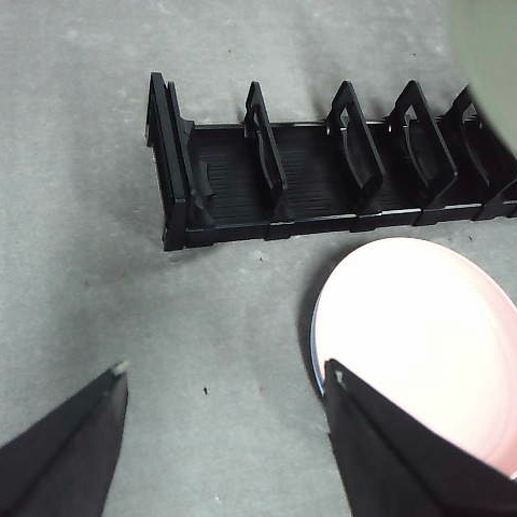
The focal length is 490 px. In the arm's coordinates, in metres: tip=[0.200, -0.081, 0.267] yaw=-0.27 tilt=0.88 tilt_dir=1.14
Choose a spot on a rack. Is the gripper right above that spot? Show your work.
Rack: at (327, 172)
Where the gripper would land: (160, 477)
Offset right in the image ≈ 0.138 m
Offset up in the image ≈ 0.262 m
Image right, in the arm's axes = (cos(yaw), sin(yaw)) = (cos(-0.27), sin(-0.27)) = (0.964, -0.267)
Image up, in the arm's axes = (-sin(yaw), cos(yaw)) = (0.267, 0.964)
Move = offset right × image right + offset up × image up = 0.138 × (0.964, -0.267) + 0.262 × (0.267, 0.964) = (0.203, 0.216) m
Target = tip + move = (0.200, -0.081) + (0.203, 0.216) = (0.403, 0.135) m
Distance to move = √(0.203² + 0.216²) = 0.296 m
Lined up (within 0.02 m)? 0.296 ≥ 0.02, so no
